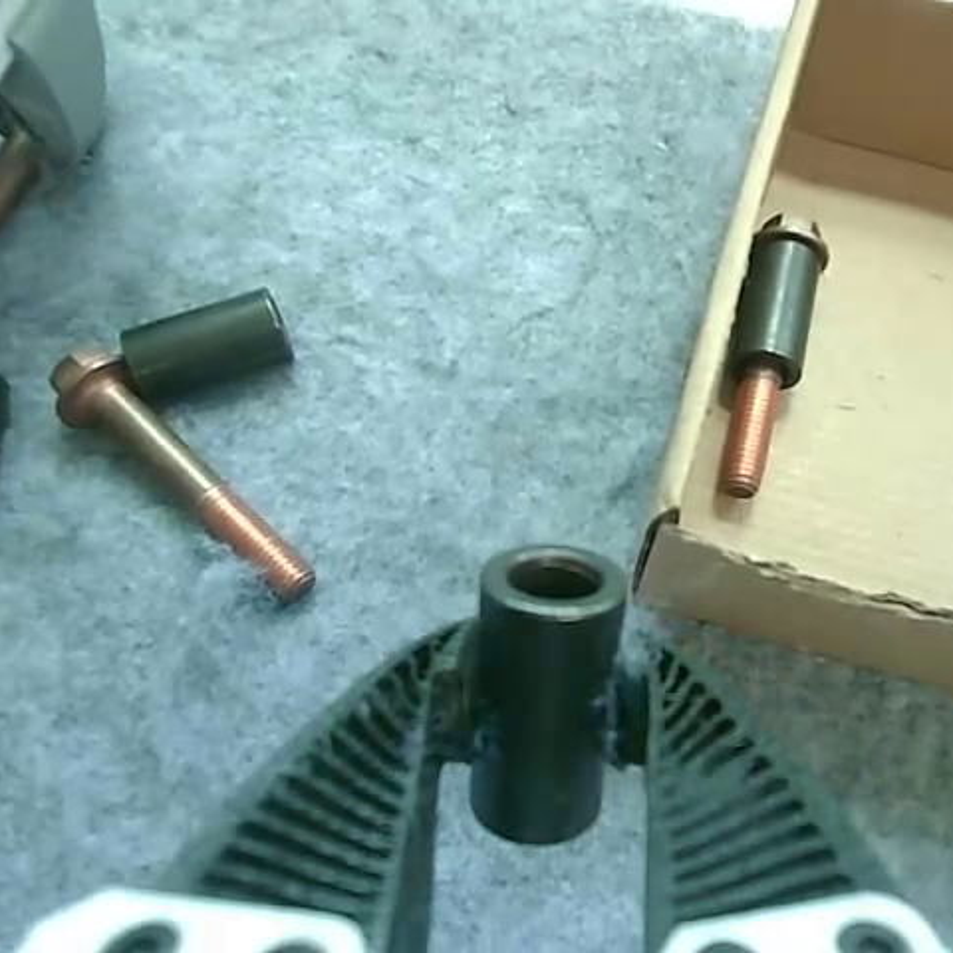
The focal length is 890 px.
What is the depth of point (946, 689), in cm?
19.7
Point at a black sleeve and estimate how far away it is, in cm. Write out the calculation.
Location: (552, 737)
Endpoints: (520, 843), (559, 546)
Apparent size = sqrt((559 - 520)^2 + (843 - 546)^2) = 300 px
Real size: about 4.0 cm
Distance from the camera = focal length * real size / apparent size = 890 * 4.0 / 300 = 11.9 cm
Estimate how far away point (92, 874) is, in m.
0.171
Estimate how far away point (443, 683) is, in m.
0.113
